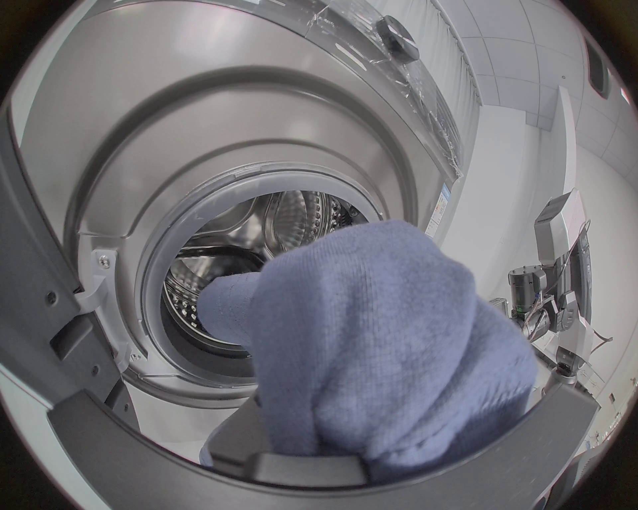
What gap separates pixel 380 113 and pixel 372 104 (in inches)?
0.55

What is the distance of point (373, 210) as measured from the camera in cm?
18.3

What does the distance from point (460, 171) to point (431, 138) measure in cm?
14.8

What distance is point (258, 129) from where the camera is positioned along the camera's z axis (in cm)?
9.8

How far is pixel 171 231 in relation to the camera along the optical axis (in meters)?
0.091

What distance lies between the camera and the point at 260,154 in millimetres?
107

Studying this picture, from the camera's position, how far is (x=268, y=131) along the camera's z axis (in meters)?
0.103

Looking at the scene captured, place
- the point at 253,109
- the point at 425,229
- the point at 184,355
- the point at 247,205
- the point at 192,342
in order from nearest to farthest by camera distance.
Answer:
the point at 253,109, the point at 184,355, the point at 192,342, the point at 425,229, the point at 247,205

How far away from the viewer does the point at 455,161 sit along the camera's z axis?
23.1 cm

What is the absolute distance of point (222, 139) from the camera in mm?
90

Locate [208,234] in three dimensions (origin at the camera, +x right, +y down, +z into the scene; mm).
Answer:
(-257, -45, 361)

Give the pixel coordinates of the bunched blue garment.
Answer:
[378,331]

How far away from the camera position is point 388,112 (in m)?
0.129

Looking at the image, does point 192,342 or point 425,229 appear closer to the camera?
point 192,342

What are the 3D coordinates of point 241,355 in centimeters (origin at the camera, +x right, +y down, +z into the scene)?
(-13.6, 18.1, 26.3)

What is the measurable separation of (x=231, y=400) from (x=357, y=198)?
1.179ft

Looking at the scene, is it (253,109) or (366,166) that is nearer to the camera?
(253,109)

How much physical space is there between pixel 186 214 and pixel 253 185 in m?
0.048
